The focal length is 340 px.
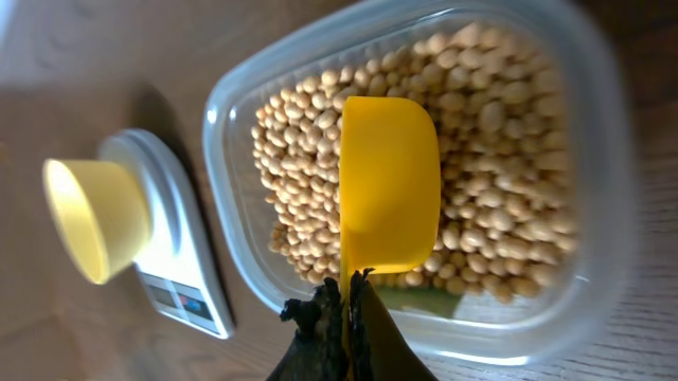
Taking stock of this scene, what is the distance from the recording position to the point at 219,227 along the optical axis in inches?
12.68

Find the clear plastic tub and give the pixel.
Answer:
[229,116]

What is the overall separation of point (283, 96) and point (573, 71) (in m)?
0.112

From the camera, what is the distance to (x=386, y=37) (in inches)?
4.54

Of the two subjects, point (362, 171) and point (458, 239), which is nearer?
point (362, 171)

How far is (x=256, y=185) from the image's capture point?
0.598 ft

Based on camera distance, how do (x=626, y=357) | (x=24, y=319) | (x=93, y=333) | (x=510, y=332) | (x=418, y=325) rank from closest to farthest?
(x=510, y=332), (x=418, y=325), (x=626, y=357), (x=93, y=333), (x=24, y=319)

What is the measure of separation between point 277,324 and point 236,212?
168 mm

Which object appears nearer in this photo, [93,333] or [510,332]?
[510,332]

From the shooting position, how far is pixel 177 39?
0.944 feet

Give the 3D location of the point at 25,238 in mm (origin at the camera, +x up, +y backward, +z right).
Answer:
(-129, -875, -797)

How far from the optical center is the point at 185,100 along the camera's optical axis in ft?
0.993

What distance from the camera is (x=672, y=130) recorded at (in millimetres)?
121

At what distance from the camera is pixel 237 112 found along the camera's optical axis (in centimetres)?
16.5

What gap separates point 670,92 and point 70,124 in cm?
64.0

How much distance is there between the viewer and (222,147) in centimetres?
17.0

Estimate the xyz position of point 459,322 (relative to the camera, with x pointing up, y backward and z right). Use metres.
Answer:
(-0.047, -0.119, 0.043)

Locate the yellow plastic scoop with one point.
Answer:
(387,181)

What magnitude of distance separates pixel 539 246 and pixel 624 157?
0.061 metres
